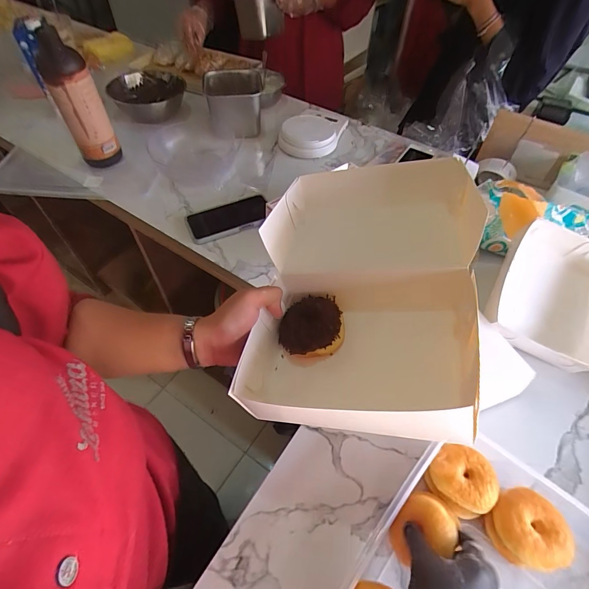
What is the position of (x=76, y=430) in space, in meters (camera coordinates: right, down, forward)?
(-0.136, 0.085, 0.217)

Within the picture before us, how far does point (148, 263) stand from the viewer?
795mm

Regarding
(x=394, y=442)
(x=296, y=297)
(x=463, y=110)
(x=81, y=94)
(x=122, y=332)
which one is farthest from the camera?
(x=463, y=110)

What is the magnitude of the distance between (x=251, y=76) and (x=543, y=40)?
61.8cm

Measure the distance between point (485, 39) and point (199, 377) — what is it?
1221 millimetres

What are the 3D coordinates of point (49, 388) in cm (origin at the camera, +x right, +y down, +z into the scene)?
(-14.8, 5.7, 21.0)

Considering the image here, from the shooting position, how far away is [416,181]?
0.40m

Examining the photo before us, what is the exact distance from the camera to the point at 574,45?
0.65 m

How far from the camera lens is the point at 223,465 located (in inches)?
45.58

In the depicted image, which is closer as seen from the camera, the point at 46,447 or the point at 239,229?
the point at 46,447

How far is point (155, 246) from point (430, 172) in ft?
1.86

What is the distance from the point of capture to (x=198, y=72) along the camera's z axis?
1.05 metres

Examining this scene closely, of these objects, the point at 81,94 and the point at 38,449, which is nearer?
the point at 38,449

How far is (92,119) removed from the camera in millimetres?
687

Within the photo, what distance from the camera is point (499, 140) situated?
715 mm

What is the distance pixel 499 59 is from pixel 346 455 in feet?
2.58

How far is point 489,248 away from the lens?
60.6 centimetres

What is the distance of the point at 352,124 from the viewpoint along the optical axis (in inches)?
35.45

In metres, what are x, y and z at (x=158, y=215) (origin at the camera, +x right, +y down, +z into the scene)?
(-0.271, -0.156, 0.692)

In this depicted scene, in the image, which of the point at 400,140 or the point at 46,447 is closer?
the point at 46,447

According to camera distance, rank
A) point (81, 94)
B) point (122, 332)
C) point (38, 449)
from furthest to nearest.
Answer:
point (81, 94), point (122, 332), point (38, 449)

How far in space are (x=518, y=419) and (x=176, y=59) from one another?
1.28m

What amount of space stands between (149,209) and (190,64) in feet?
2.16
